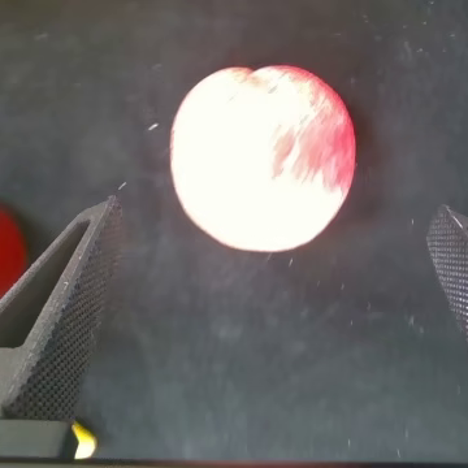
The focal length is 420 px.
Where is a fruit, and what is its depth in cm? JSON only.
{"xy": [263, 129], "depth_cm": 12.9}
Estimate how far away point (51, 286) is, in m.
0.10
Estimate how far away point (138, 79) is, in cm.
18.3
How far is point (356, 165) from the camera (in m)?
0.19
